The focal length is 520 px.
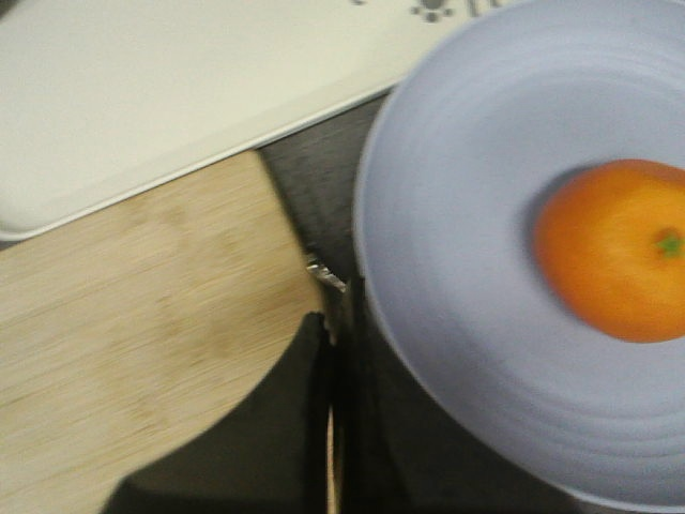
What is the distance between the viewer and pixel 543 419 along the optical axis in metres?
0.233

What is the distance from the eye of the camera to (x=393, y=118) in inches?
9.49

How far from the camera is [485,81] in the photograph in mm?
258

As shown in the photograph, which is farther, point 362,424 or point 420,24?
point 420,24

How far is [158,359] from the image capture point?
0.241 metres

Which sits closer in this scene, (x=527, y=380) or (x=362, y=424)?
(x=362, y=424)

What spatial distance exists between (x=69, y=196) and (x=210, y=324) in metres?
0.106

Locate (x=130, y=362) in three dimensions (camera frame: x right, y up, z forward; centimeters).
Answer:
(-9.8, -5.9, 24.2)

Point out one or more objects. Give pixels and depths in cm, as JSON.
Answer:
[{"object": "cutting board", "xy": [128, 321], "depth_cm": 24.5}, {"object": "tray", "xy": [161, 97], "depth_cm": 28.3}]

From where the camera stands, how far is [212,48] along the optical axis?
11.30 inches

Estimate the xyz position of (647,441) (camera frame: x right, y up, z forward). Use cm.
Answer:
(12.8, -8.8, 22.3)

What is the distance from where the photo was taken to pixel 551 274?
212 mm

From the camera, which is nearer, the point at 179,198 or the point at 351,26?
the point at 179,198

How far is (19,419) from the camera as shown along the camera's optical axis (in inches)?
9.47

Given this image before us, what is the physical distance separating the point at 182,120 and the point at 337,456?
0.725ft

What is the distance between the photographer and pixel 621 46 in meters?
0.254

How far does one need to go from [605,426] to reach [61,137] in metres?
0.301

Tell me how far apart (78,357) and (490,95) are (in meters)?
0.233
